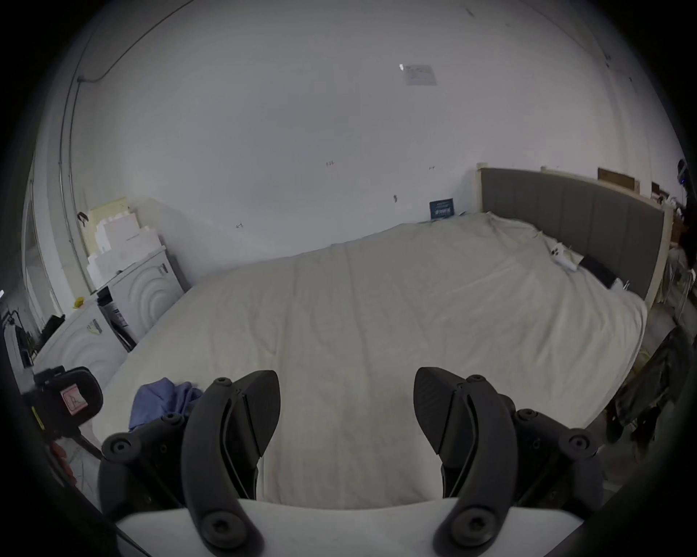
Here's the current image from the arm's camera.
1. How far away from the viewer does the spot at pixel (436, 320) sit? Use centimetres. Return JSON.
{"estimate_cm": 47.2}
2. What is the distance between the spot at pixel (436, 320) and the spot at pixel (330, 181), measured point to point? Use centimetres. Return JSON.
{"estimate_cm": 97.6}
3. Order the spot at pixel (182, 241) and the spot at pixel (440, 348) by distance to the camera: which is closest? Return JSON.
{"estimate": "spot at pixel (440, 348)"}
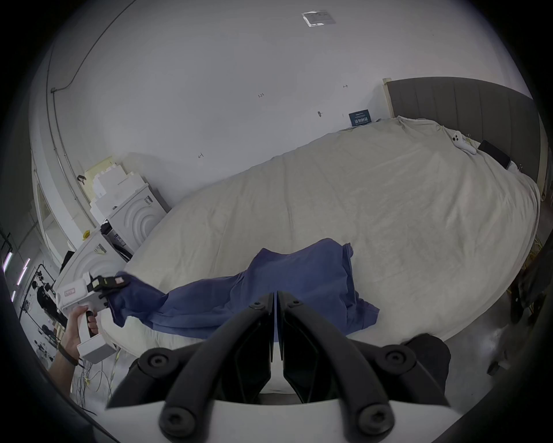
4. How far away from the viewer does the spot at pixel (343, 223) sit? Use centimetres. Return JSON.
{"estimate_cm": 35.2}
5. What is the distance between the spot at pixel (317, 181) and the spot at pixel (343, 223), measured point to point? Use centimetres. Return JSON.
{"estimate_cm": 23.7}
6. Order the spot at pixel (166, 337) and the spot at pixel (186, 98) by distance to the camera: which is closest? Return JSON.
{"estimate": "spot at pixel (166, 337)"}
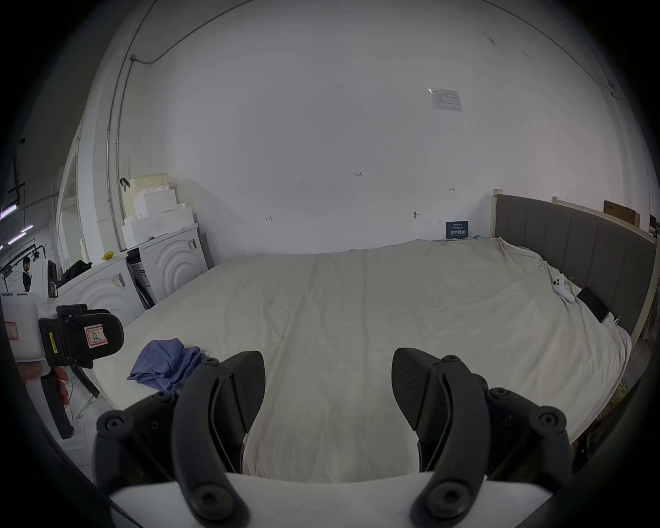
7. How far away from the viewer does the spot at pixel (220, 217) sit? Use centimetres. Return JSON.
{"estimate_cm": 136.0}
8. What is the distance between the spot at pixel (418, 209) and the spot at pixel (214, 224), measured point to point? Use centimetres. Return JSON.
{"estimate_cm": 153.0}
9. Order the spot at pixel (483, 298) and the spot at pixel (216, 126) by distance to the camera: which is closest? Return JSON.
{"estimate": "spot at pixel (483, 298)"}
